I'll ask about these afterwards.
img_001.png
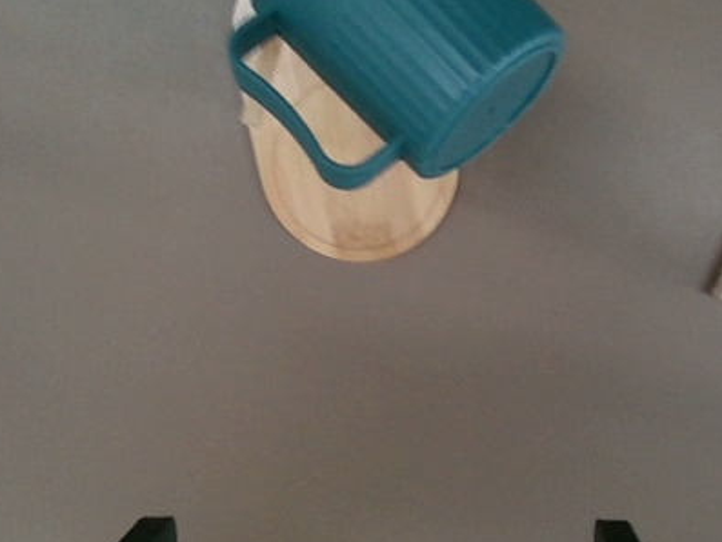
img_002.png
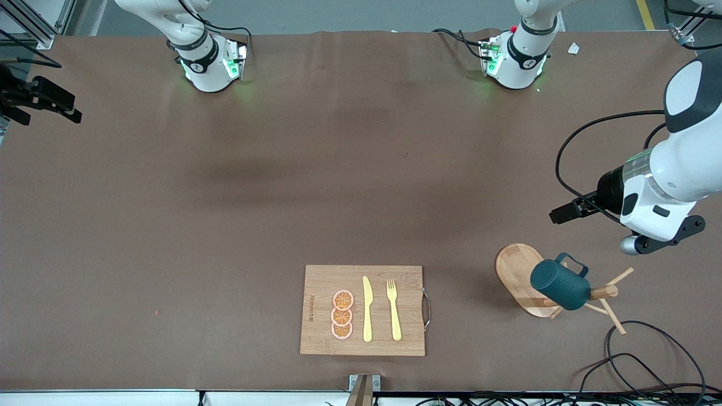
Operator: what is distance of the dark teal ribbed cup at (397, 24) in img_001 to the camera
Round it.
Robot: Approximately 0.24m.
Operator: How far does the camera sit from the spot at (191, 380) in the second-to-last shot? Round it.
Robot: The camera is 0.55m from the spot at (191, 380) in the second-to-last shot.
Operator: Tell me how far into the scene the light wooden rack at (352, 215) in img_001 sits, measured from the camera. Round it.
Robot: The depth is 0.50m.
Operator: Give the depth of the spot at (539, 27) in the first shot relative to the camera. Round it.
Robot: That's 0.25m.
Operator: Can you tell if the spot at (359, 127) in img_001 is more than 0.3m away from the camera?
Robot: Yes
